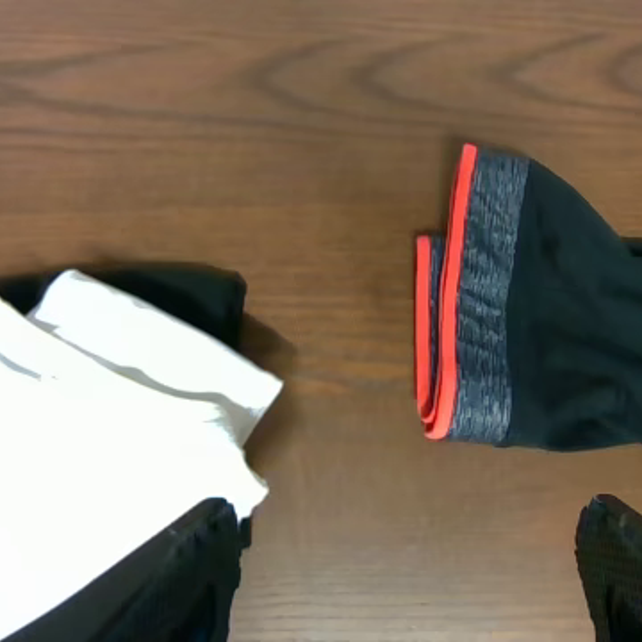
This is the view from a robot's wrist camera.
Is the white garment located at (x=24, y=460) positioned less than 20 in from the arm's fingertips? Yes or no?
yes
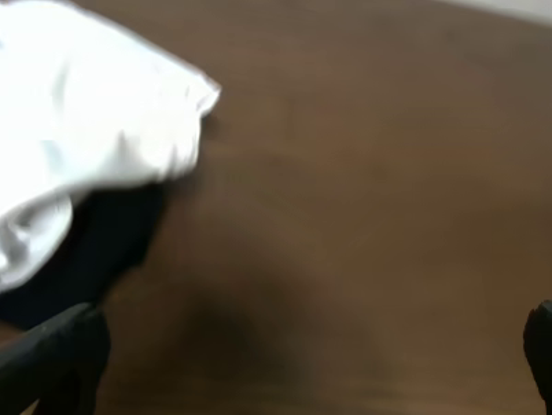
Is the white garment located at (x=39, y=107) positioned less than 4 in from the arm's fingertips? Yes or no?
no
